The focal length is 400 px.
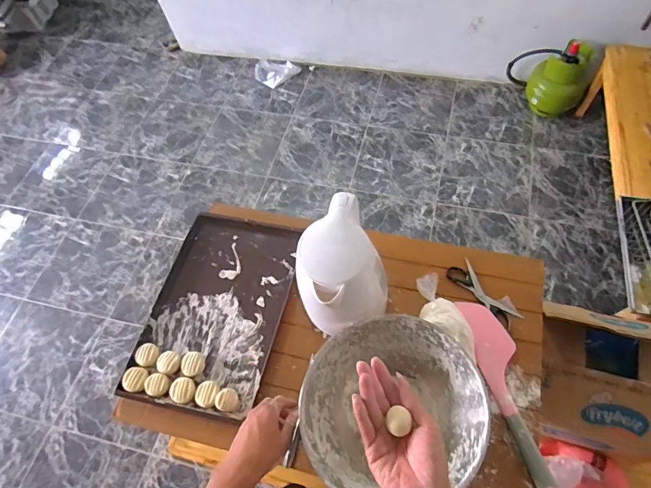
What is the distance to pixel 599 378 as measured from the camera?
2.470ft

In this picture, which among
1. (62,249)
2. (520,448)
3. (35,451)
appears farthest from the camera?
(62,249)

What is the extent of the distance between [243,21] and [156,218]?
1.14m

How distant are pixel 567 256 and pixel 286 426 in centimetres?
135.3

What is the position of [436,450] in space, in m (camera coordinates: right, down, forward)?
(0.116, 0.213, 0.402)

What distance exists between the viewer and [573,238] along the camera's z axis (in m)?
1.51

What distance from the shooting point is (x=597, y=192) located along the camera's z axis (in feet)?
5.08

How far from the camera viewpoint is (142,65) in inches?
91.28

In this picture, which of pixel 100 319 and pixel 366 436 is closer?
pixel 366 436

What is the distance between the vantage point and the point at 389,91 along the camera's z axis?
2.00m

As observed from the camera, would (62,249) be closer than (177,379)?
No

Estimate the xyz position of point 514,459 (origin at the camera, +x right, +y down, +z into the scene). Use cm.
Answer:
(28.5, 32.5, 57.5)

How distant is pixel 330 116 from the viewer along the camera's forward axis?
6.497ft

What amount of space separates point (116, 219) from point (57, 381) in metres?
0.72

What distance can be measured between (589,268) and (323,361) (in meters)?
1.30

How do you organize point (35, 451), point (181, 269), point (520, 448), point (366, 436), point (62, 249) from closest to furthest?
point (366, 436) < point (520, 448) < point (181, 269) < point (35, 451) < point (62, 249)

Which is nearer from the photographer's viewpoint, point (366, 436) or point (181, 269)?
point (366, 436)

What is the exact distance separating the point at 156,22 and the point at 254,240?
2276mm

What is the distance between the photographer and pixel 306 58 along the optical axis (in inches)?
84.85

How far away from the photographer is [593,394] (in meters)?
0.75

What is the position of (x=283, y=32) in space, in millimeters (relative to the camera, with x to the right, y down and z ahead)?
(-216, -1115, 2124)

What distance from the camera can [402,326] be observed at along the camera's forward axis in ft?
2.06

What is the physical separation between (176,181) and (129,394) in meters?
1.38
